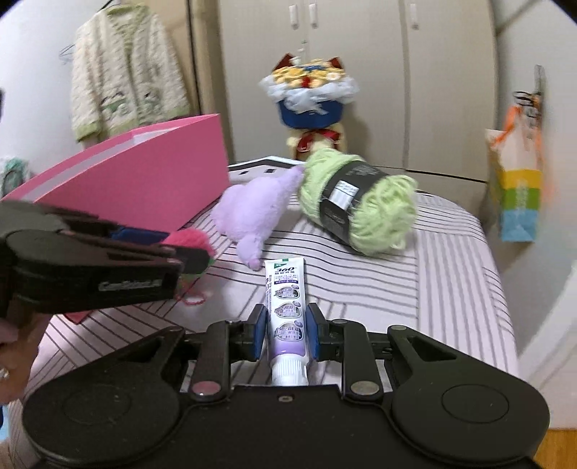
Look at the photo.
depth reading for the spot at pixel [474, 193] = 32.8 inches
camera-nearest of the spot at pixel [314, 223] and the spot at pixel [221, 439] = The spot at pixel [221, 439]
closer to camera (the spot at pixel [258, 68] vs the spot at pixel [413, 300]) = The spot at pixel [413, 300]
